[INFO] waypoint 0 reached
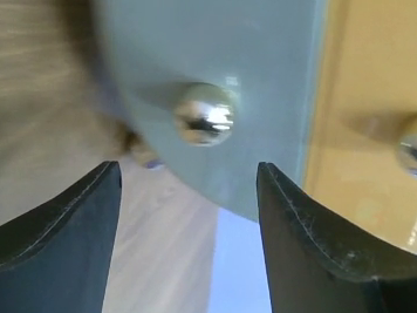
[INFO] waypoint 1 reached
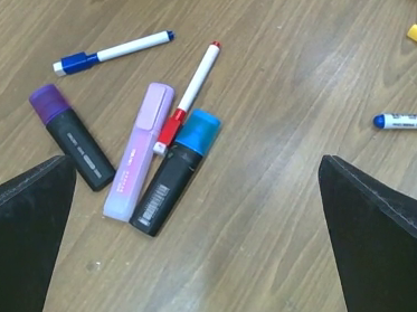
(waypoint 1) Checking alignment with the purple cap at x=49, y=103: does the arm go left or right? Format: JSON {"answer": "left"}
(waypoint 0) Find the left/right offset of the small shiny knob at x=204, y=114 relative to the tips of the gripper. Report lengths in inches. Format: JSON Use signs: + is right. {"right_in": 0.2}
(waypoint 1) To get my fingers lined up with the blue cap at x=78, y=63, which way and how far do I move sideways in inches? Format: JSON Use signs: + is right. {"right_in": -4.6}
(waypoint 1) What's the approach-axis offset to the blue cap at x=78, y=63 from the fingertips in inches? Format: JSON {"answer_in": 8.1}
